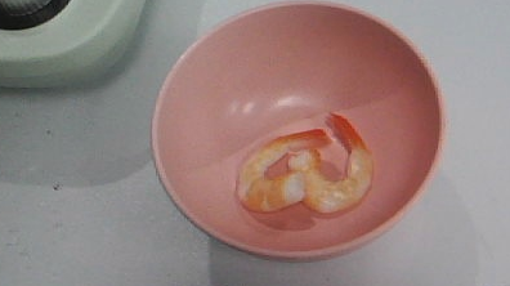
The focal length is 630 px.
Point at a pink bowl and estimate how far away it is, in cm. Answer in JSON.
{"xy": [264, 77], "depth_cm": 33.9}
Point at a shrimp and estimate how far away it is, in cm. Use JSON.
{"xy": [264, 193], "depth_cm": 31.9}
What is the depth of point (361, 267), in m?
0.323
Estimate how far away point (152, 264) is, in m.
0.325
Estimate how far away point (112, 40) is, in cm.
32.8
